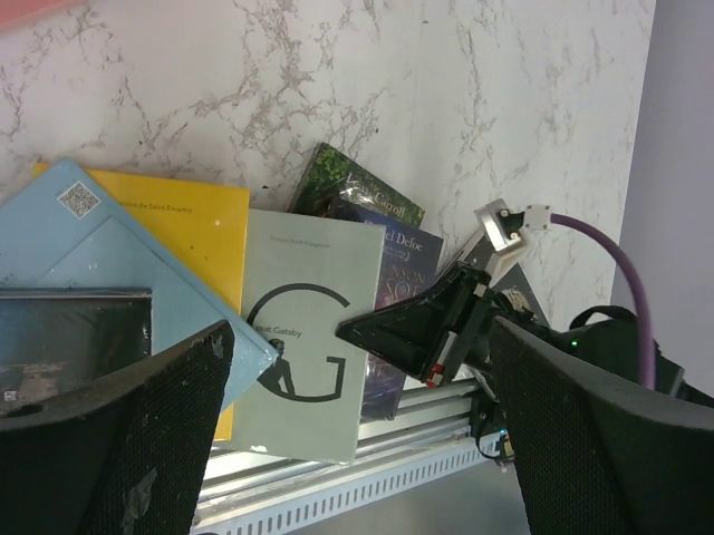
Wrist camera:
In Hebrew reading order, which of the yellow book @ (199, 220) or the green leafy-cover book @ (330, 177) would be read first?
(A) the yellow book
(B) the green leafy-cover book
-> (B) the green leafy-cover book
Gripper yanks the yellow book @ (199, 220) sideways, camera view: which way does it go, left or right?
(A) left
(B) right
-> (B) right
